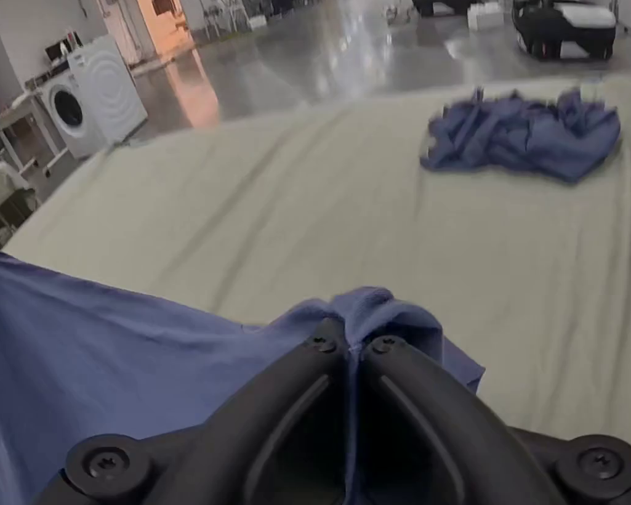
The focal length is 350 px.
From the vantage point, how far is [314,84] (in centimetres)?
228.8

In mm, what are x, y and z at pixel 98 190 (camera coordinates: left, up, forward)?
(612, 143, 863)

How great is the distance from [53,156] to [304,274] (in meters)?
3.674

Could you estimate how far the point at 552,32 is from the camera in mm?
1485

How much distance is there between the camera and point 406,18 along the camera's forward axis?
10.150 ft

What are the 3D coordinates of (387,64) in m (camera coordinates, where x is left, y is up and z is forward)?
(-0.504, 1.331, 2.207)

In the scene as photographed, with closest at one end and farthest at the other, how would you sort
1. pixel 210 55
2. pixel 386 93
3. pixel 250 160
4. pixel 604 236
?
pixel 604 236
pixel 250 160
pixel 386 93
pixel 210 55

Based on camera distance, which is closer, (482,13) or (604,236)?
(604,236)

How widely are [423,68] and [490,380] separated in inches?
87.97

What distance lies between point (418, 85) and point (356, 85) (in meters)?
0.434

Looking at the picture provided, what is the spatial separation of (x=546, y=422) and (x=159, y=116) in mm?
3287

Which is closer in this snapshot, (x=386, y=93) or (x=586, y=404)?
(x=586, y=404)

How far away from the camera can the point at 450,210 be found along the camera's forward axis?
1.539ft

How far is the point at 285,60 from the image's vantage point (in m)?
2.979

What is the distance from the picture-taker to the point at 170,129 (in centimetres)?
245.2

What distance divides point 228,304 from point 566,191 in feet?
1.655

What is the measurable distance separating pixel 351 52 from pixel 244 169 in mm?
2506

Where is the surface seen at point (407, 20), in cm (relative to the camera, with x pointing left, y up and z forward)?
(-95.8, 244.2, 305.1)

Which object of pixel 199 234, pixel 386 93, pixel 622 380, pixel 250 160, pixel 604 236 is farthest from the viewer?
pixel 386 93

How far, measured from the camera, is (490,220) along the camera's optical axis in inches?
17.10

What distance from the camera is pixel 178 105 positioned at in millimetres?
2889

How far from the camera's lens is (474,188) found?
1.584 feet

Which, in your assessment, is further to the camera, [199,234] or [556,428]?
[199,234]
